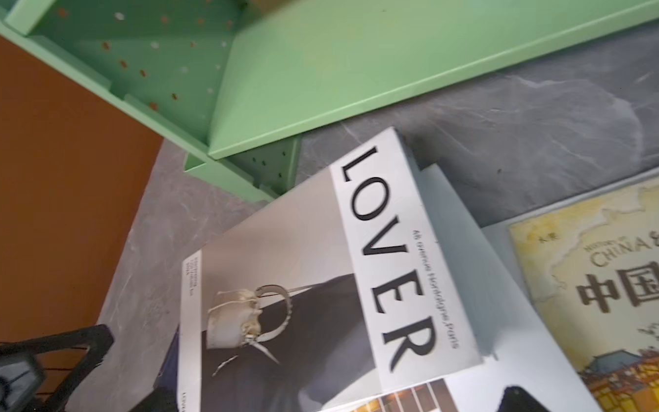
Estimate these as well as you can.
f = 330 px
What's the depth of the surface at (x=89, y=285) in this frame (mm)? Somewhere near 635 millimeters.
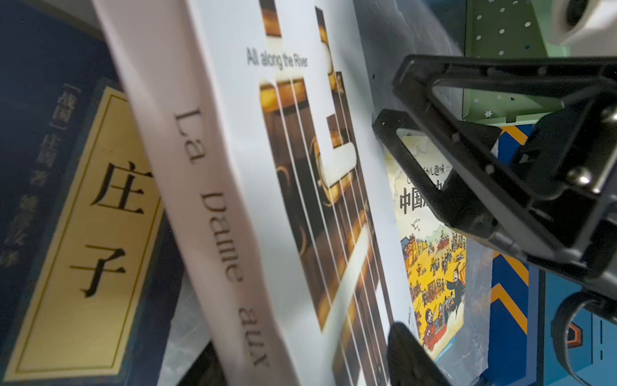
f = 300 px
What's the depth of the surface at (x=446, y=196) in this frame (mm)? Somewhere near 191 millimeters.
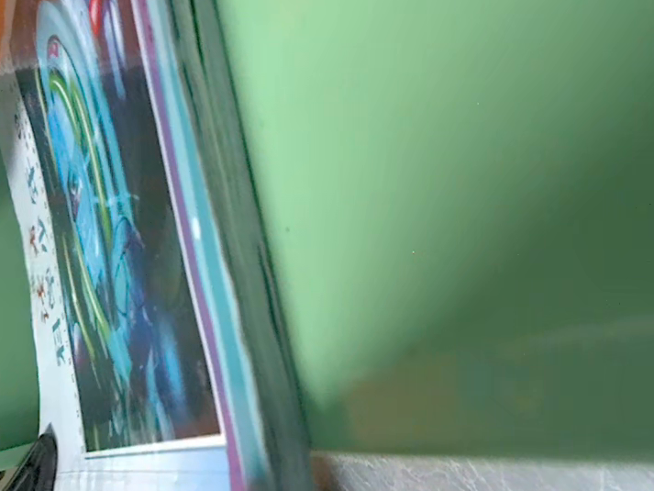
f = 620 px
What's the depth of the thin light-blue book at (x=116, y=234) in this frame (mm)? Somewhere near 163 millimeters.
